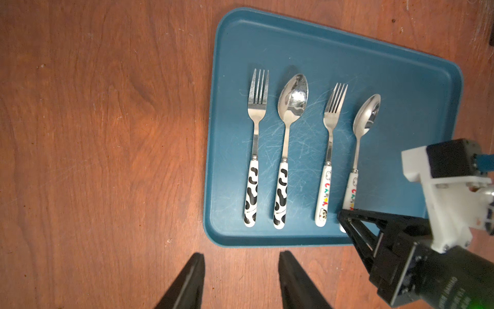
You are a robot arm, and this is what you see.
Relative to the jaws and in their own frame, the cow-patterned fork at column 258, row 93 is two centimetres to the right, six centimetres up and sixteen centimetres forward.
